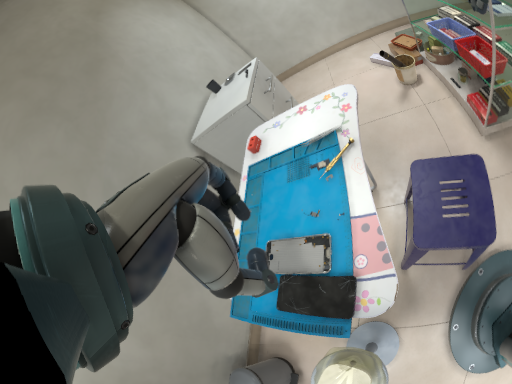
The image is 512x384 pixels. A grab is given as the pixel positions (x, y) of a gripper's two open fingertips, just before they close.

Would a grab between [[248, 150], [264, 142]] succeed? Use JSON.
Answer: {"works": true}

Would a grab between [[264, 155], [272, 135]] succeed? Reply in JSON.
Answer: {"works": false, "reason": "misses"}

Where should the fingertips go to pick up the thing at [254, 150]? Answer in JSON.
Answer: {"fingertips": [[254, 155], [262, 136]]}

